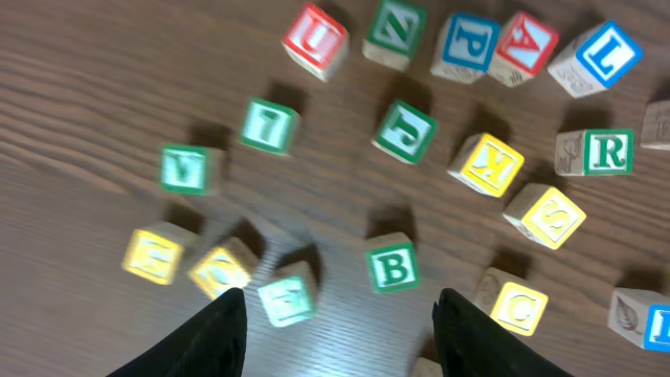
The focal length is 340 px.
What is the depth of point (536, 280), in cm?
24.6
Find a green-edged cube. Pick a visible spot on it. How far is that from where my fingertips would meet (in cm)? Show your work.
Where the fingertips would meet: pixel (333, 309), depth ≈ 9.5 cm
Green-edged cube: pixel (408, 129), depth ≈ 21.1 cm
Ahead = object depth - fingertip depth = 21.1 - 9.5 = 11.6 cm
Right of the fingertips ≈ 4.5 cm
Down from the fingertips ≈ -7.0 cm
Distance = √(ahead² + right² + down²) = √(11.6² + 4.5² + (-7.0)²) = 14.3 cm
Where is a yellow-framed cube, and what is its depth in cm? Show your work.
Location: (222, 271)
Edge pixels: (203, 291), (249, 248)
Span in the image = √((249 - 203)² + (291 - 248)²) = 63 px
True span ≈ 4.1 cm
Distance = focal length × true span / span in the image = 340 × 4.1 / 63 = 22.1 cm
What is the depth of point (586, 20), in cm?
23.0
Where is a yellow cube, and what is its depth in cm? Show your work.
Location: (487, 163)
Edge pixels: (462, 149), (511, 180)
Span in the image = √((511 - 462)² + (180 - 149)²) = 58 px
True span ≈ 3.6 cm
Distance = focal length × true span / span in the image = 340 × 3.6 / 58 = 21.1 cm
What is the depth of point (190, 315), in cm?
25.8
